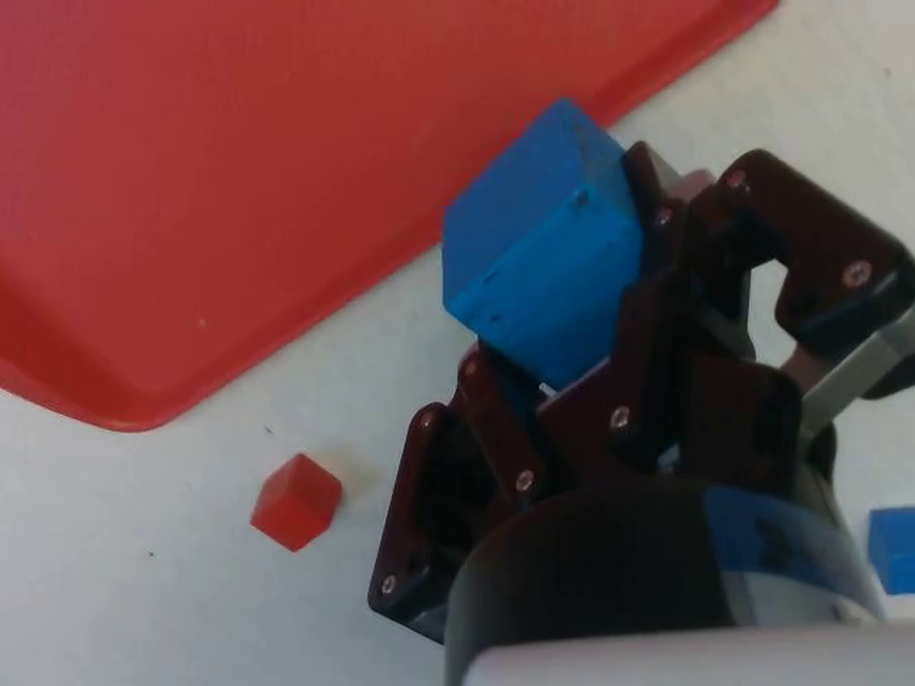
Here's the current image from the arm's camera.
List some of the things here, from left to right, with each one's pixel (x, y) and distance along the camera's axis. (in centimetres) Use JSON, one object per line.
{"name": "red plastic tray", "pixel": [188, 187], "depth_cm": 34.9}
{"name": "red cube", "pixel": [295, 505], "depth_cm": 40.3}

